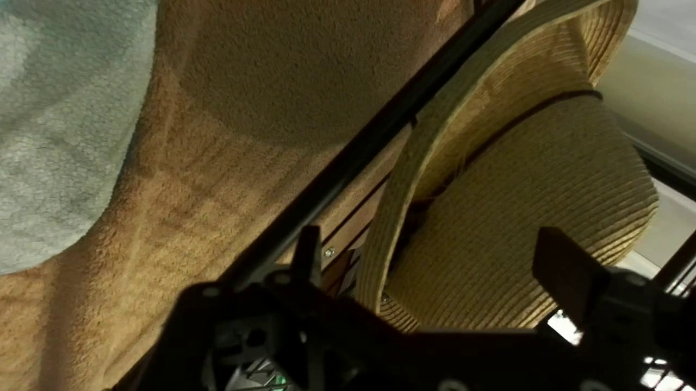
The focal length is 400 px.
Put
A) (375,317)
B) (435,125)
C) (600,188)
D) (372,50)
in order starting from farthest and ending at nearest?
(372,50), (600,188), (435,125), (375,317)

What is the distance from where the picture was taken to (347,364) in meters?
0.084

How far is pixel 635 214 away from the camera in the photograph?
0.224 meters

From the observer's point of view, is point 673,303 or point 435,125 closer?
point 673,303

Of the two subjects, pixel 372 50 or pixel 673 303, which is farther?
pixel 372 50

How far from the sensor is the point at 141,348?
1.321 ft

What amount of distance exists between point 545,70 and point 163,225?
296mm

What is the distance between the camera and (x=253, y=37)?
26.7cm

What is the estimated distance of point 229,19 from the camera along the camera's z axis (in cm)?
24.7

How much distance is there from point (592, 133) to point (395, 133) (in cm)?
13.2

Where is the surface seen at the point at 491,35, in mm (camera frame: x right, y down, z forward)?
(68, -78, 192)

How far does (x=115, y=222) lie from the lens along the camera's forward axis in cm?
26.1

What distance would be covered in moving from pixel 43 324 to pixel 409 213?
0.280 m

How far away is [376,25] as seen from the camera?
1.126ft

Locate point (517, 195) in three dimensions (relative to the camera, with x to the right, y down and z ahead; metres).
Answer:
(0.096, -0.001, 0.230)

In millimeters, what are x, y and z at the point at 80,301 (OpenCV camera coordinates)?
(-193, 75, 285)

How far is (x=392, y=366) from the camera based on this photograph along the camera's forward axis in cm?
7.5

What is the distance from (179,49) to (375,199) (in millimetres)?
348

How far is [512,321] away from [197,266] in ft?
0.933

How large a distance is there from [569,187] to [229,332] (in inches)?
7.80

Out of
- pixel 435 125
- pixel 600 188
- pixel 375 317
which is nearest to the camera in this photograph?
pixel 375 317

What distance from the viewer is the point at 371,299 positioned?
20.5 cm

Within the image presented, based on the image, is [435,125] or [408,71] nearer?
[435,125]
